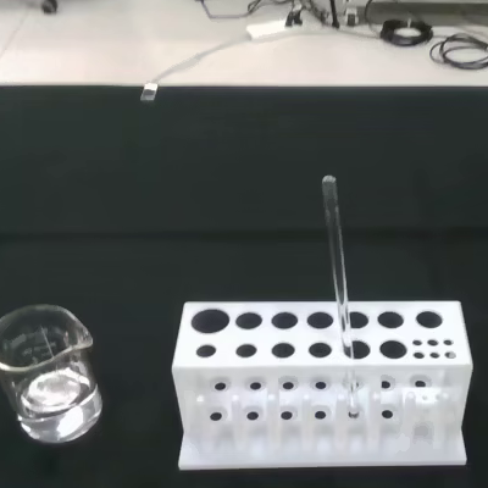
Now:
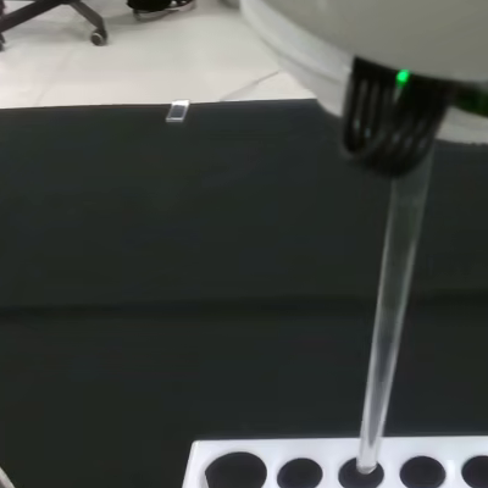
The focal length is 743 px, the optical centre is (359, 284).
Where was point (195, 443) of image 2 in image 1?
[186, 303]
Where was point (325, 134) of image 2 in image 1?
[269, 115]
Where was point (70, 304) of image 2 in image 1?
[81, 232]
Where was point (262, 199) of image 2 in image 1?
[219, 162]
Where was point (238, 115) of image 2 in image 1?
[198, 96]
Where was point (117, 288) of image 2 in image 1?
[114, 222]
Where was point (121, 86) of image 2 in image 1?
[72, 54]
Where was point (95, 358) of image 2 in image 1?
[103, 268]
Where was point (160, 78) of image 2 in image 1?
[110, 49]
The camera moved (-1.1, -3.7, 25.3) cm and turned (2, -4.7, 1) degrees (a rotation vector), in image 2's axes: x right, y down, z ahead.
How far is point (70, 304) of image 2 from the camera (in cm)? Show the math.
In image 1: (81, 232)
Lens distortion: small
With the camera's turn undone = (81, 232) rotated by (-2, 4.7, -1) degrees = (148, 263)
Parallax in x = 148 − 70 = 78 px
Pixels from centre = 148 − 359 = -211 px
Depth = (focal length × move right − pixels from centre × move ahead) ÷ parallax = (743 × (-1.1) − (-211) × 25.3) ÷ 78 = (-817.3 − (-5338.3)) ÷ 78 = 4521 ÷ 78 = 58.0 cm
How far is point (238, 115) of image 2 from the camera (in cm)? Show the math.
In image 1: (198, 96)
Lens distortion: small
With the camera's turn undone = (198, 96) rotated by (-2, 4.7, -1) degrees = (259, 128)
Parallax in x = 259 − 238 = 21 px
Pixels from centre = 259 − 359 = -100 px
Depth = (focal length × move right − pixels from centre × move ahead) ÷ parallax = (743 × (-1.1) − (-100) × 25.3) ÷ 21 = (-817.3 − (-2530)) ÷ 21 = 1712.7 ÷ 21 = 81.6 cm
